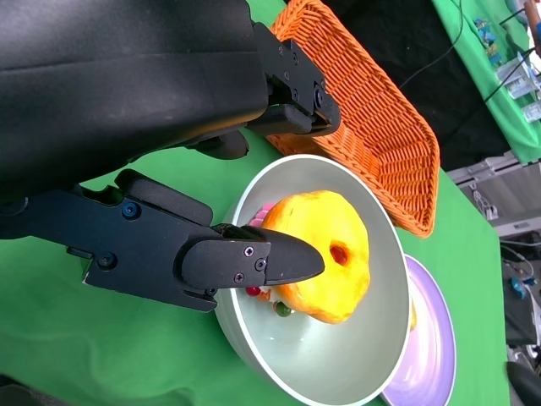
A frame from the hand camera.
In terms of depth, which comes first from the camera: the purple plate at column 427, row 354 or the grey bowl at column 338, row 372? Return JSON. -> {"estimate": "grey bowl"}
In terms of depth, which comes first from the camera: pixel column 501, row 302 or the wicker basket at column 372, row 128? Return JSON. -> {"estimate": "wicker basket at column 372, row 128"}
In terms of depth, which comes first from the camera: pixel column 262, row 375 or pixel column 166, row 150? Return JSON. -> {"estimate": "pixel column 262, row 375"}
